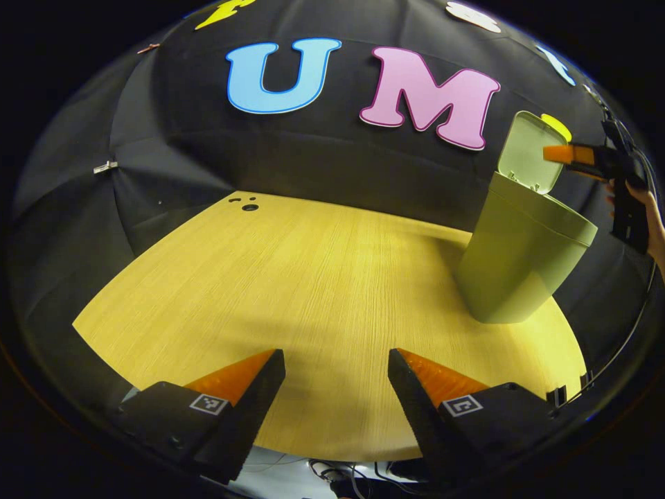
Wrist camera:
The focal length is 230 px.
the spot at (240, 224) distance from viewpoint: 0.563 m
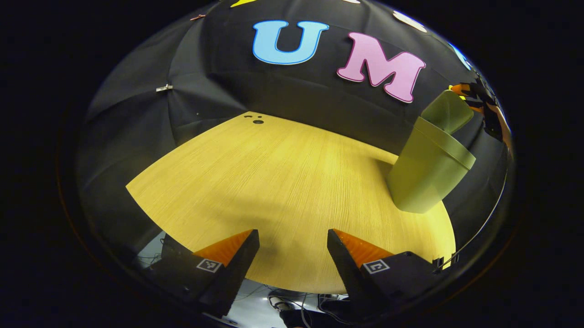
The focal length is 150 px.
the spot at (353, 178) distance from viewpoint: 0.444 m
